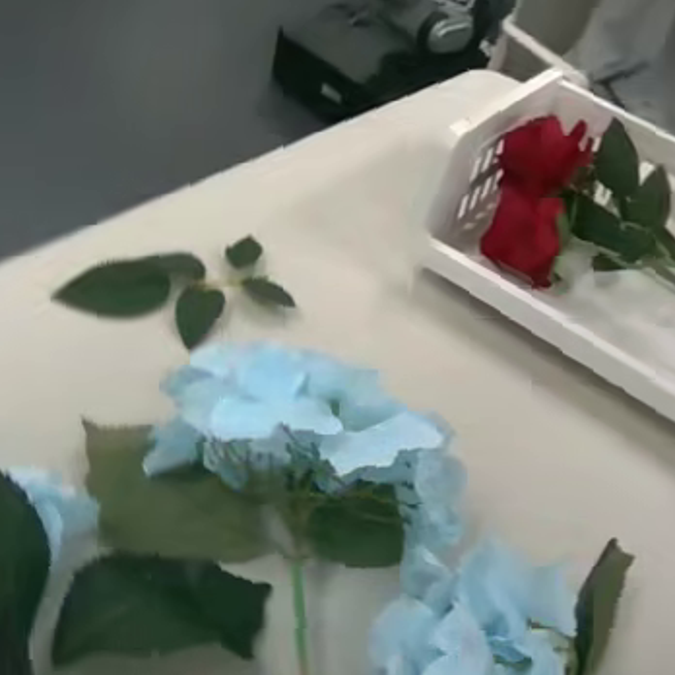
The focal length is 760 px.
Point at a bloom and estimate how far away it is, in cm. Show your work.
Location: (530, 237)
Edge pixels: (512, 270), (537, 198)
Size in the image = √((537 - 512)² + (270 - 198)²) = 76 px
Actual size ≈ 6.4 cm
Depth = focal length × actual size / size in the image = 760 × 6.4 / 76 = 64.0 cm
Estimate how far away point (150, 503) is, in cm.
40.5
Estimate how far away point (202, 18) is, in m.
2.751
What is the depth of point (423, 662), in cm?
31.6
